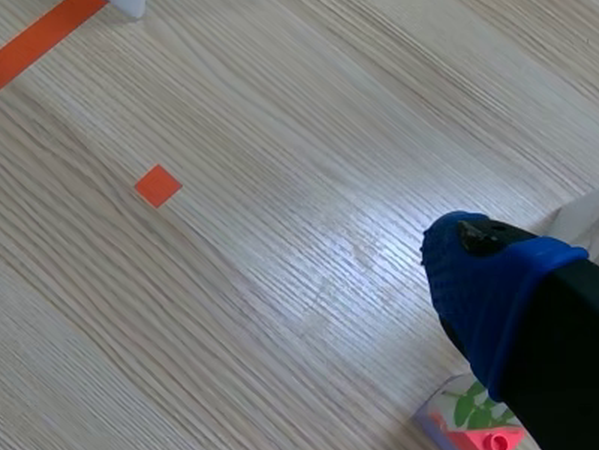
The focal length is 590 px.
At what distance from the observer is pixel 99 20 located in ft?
1.137

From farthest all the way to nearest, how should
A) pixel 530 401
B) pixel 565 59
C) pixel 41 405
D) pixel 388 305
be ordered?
pixel 565 59
pixel 388 305
pixel 41 405
pixel 530 401

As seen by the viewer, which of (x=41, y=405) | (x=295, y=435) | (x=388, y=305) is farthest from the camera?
(x=388, y=305)

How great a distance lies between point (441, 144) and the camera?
0.374m

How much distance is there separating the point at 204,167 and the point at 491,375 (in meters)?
0.256

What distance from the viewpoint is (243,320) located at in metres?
0.312

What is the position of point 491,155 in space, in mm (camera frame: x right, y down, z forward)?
(120, -44, 380)

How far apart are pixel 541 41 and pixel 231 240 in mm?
263

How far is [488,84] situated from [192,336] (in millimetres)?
252

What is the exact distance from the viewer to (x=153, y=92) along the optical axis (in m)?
0.340

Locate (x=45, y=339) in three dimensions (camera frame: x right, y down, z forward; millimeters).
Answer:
(-128, 58, 285)

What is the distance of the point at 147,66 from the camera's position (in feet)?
1.130

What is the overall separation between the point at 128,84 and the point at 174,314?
0.455 ft

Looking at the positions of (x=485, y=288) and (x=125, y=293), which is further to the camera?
(x=125, y=293)

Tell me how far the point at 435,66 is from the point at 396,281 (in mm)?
149

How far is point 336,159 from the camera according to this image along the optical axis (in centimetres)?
35.4

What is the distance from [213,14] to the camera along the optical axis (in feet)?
1.203

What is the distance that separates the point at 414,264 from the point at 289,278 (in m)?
0.074

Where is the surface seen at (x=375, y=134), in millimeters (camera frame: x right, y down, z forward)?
(46, -56, 366)

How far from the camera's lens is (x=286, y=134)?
0.352 m

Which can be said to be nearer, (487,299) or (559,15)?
(487,299)

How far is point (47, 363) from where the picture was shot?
28.1 cm

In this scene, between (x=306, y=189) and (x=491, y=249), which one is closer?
(x=491, y=249)
